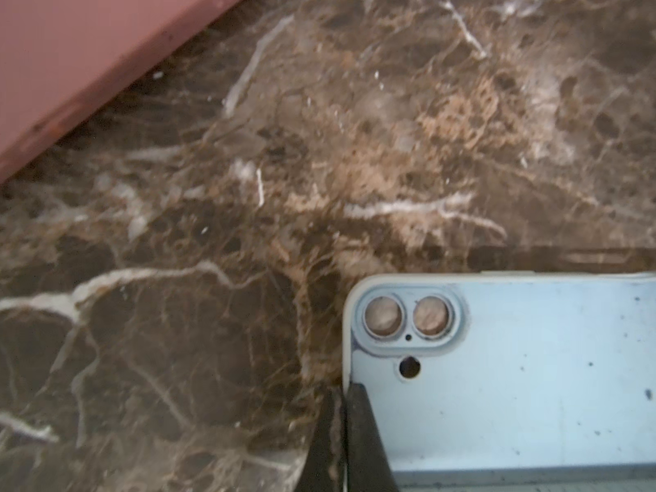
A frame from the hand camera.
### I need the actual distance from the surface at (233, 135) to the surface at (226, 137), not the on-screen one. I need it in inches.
0.1 in

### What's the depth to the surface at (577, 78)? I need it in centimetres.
9.6 cm

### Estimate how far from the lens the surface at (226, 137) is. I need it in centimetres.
10.4 cm

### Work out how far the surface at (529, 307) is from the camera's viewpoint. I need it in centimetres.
9.9 cm

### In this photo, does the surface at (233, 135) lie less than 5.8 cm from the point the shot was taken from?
nope

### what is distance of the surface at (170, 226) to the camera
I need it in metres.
0.105 m

